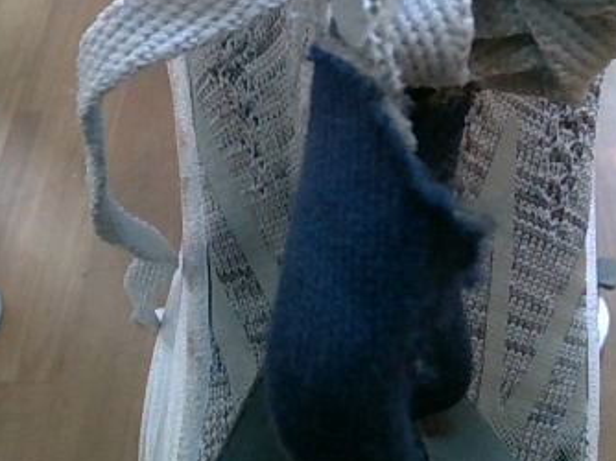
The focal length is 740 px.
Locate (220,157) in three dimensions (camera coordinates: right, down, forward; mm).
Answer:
(-13, -11, 109)

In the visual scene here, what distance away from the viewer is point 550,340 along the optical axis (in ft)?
0.356

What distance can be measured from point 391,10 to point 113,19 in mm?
31

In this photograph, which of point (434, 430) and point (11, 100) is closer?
point (434, 430)

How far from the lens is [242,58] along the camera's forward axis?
108 millimetres

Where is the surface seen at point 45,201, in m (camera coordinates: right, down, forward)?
(-0.260, -0.029, 0.720)

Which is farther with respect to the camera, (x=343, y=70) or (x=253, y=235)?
(x=253, y=235)

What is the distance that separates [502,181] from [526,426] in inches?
1.38

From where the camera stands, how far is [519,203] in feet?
0.349

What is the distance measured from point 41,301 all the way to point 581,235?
2.080ft

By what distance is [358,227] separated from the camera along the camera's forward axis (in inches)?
2.44

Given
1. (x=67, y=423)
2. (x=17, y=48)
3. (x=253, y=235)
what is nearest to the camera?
(x=253, y=235)

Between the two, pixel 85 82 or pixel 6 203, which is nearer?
pixel 85 82

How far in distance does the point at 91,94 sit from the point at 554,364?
0.244 ft

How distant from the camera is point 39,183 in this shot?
0.733 metres

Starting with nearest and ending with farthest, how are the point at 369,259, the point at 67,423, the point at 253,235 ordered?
the point at 369,259, the point at 253,235, the point at 67,423

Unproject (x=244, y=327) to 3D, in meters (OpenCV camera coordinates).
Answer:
(-0.009, 0.014, 0.106)

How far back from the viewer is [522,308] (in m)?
0.108

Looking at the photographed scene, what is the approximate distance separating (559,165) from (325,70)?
0.185ft

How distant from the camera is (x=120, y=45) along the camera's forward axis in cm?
7.7

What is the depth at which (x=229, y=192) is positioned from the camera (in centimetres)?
10.8

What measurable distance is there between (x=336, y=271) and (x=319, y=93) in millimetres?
15

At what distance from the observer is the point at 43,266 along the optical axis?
27.11 inches
